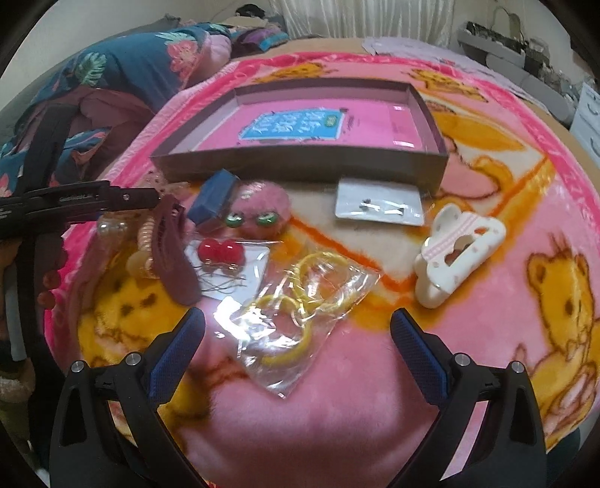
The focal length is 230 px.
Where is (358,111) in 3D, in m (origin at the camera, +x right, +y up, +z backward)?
(0.083, 0.185, -0.268)

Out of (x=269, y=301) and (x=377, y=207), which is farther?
(x=377, y=207)

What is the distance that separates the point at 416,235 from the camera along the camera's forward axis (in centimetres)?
14.4

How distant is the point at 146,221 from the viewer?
0.568ft

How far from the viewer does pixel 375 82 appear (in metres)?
0.27

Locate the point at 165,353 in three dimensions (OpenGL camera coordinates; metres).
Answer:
(-0.050, -0.040, -0.070)

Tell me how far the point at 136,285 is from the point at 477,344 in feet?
0.79

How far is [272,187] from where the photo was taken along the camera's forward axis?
15.0 cm

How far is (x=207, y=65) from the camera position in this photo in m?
0.55

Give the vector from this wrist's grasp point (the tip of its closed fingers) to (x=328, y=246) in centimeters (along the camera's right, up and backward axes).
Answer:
(1.9, 3.6, -2.0)

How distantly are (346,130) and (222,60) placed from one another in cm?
78.2

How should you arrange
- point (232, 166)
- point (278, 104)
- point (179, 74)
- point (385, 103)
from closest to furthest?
point (232, 166)
point (385, 103)
point (278, 104)
point (179, 74)

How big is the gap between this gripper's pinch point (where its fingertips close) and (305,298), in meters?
0.02

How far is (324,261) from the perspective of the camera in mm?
128

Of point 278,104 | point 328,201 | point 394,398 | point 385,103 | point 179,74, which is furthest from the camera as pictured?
point 179,74

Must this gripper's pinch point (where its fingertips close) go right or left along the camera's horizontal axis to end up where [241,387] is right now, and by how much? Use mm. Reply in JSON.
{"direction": "left", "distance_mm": 31}

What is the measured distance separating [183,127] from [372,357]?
13.06 inches

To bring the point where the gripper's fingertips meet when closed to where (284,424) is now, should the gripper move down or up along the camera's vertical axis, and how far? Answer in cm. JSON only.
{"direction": "down", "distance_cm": 5.4}

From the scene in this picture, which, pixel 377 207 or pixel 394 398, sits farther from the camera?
pixel 377 207

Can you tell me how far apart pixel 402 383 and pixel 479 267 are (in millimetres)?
92

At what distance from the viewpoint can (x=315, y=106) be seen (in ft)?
0.97

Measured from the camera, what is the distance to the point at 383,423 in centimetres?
8.4

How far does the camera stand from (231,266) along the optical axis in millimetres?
136

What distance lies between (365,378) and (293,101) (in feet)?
1.22

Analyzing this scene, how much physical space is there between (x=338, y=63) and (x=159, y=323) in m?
0.67

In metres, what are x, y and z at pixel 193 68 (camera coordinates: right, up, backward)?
(-0.274, 0.468, -0.424)

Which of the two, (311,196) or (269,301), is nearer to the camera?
(269,301)
